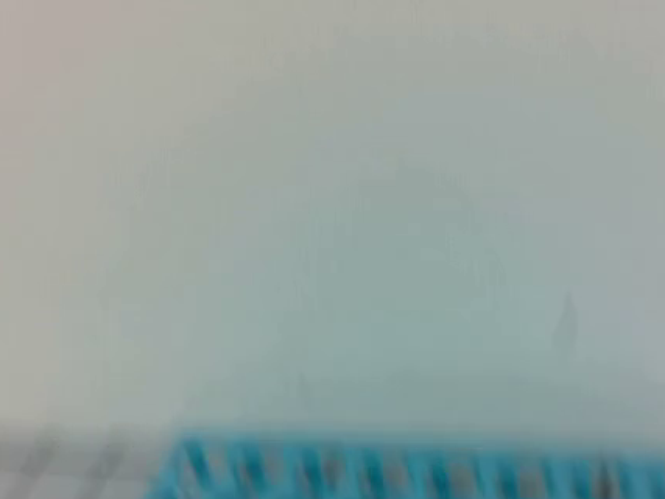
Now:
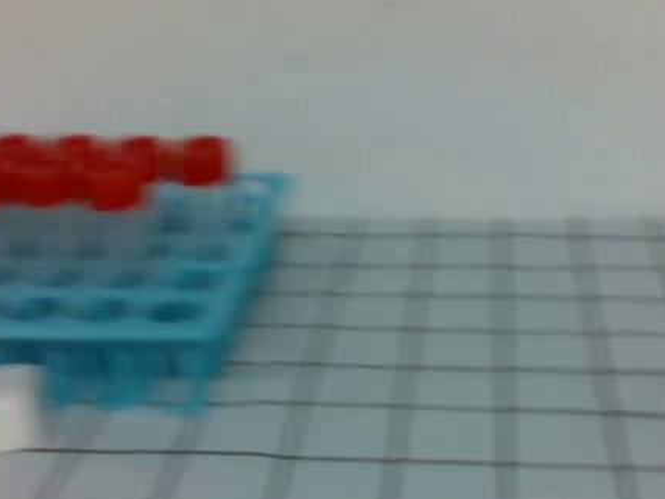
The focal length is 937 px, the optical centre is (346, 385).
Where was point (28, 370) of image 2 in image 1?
out of view
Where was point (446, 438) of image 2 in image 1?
out of view
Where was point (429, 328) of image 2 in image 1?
out of view
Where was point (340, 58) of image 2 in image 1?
out of view
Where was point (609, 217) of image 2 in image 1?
out of view
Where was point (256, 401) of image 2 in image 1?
out of view
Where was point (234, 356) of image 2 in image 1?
out of view
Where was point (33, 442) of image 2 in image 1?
out of view
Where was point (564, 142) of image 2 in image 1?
out of view
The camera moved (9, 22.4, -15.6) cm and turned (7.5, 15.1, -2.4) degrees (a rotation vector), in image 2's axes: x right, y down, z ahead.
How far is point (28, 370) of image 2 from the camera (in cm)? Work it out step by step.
In image 1: out of view, so can't triangulate
Depth ≈ 39.8 cm
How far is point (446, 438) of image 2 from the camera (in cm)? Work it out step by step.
In image 1: out of view, so can't triangulate
Depth ≈ 39.9 cm
